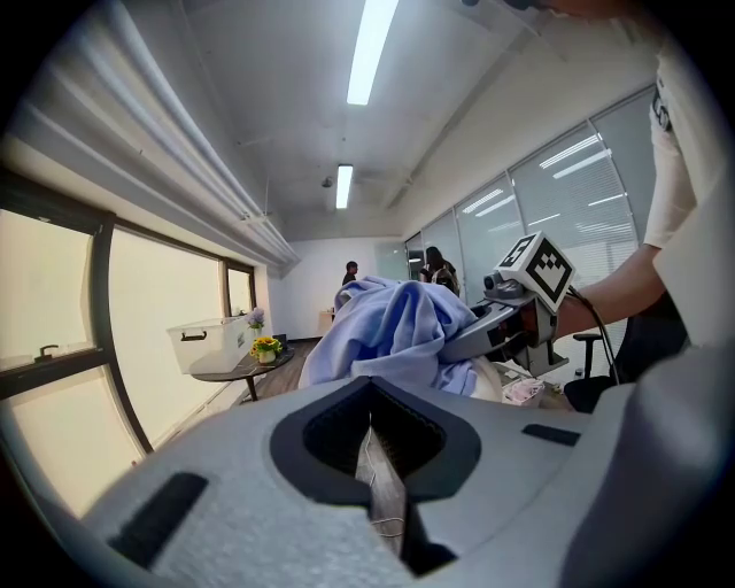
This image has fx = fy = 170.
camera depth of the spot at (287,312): 13.1 feet.
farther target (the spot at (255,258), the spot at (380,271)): The spot at (380,271).
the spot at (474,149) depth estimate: 5.9 feet.
